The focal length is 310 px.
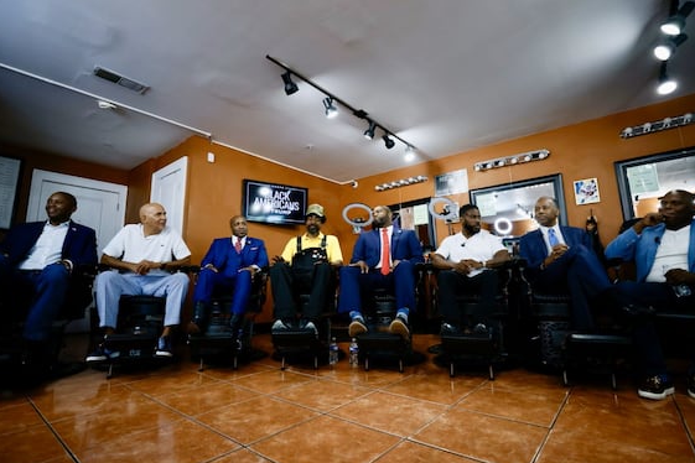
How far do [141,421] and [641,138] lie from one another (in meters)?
5.76

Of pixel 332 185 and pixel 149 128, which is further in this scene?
pixel 332 185

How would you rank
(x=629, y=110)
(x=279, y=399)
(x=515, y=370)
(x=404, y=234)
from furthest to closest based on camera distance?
(x=629, y=110) → (x=404, y=234) → (x=515, y=370) → (x=279, y=399)

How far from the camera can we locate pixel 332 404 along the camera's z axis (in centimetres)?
181

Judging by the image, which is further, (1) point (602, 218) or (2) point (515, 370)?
(1) point (602, 218)

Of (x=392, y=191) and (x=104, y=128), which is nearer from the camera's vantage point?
(x=104, y=128)

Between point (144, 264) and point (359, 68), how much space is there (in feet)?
9.38

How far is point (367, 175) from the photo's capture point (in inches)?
258

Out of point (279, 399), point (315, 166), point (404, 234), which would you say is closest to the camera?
point (279, 399)

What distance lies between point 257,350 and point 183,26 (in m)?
3.16

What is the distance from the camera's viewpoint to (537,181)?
4.64m

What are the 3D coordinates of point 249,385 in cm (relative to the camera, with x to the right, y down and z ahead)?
(-70, 109, 222)

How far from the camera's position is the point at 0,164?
465 cm

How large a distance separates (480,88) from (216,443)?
160 inches

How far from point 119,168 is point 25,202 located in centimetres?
153

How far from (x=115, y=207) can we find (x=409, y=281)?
19.5 feet

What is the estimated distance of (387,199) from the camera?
623cm

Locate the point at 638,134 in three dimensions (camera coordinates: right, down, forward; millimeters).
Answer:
(3710, -1245, 3970)

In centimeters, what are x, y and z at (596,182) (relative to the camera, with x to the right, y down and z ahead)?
(333, -66, 417)

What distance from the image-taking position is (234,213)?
4964 mm

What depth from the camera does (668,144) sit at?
3796 millimetres

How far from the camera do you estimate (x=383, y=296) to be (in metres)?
2.85

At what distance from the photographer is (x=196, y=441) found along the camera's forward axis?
1.36 meters
